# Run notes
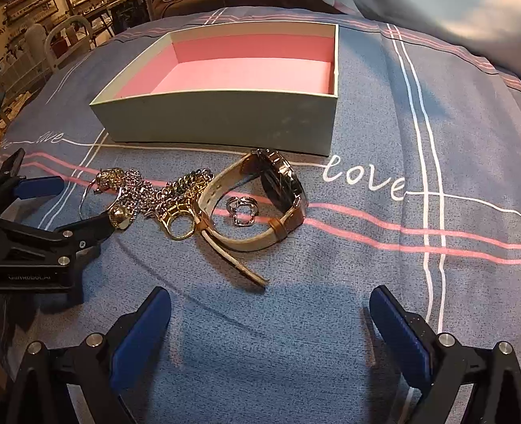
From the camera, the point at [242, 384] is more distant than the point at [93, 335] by 0.033 m.
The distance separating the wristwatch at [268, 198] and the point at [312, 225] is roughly 0.032 m.
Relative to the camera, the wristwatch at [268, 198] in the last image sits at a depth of 0.153 m.
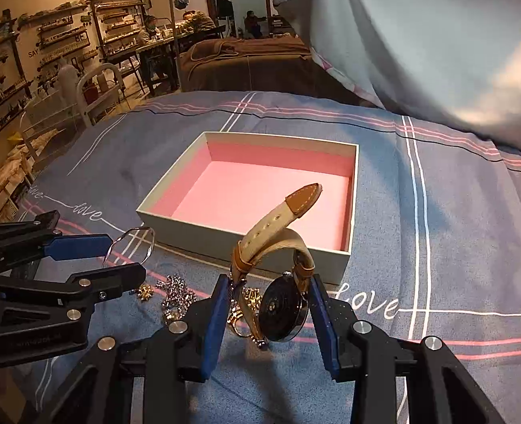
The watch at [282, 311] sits 0.123 m from the camera.
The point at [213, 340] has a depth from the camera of 0.077 m.
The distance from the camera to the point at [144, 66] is 2.772 m.
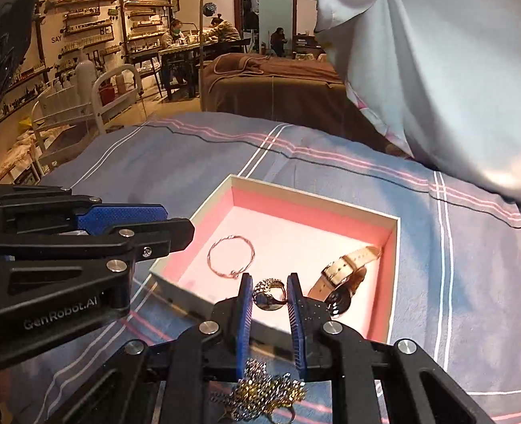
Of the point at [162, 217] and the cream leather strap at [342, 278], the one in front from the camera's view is the point at [162, 217].
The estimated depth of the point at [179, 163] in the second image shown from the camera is 0.274 m.
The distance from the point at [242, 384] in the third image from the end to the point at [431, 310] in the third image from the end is 0.110 m.
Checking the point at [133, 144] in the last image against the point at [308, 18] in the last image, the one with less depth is the point at [133, 144] in the last image.
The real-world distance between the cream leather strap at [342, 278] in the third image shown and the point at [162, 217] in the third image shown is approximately 0.136 m.
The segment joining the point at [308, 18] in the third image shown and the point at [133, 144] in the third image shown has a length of 4.756 m.
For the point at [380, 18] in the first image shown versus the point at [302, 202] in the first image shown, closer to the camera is the point at [302, 202] in the first image shown.
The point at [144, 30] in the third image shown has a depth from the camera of 3.023 m.
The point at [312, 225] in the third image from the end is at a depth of 0.139 m.
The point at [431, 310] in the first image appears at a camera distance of 0.107 m.
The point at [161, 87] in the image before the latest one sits 2.985 m from the camera.
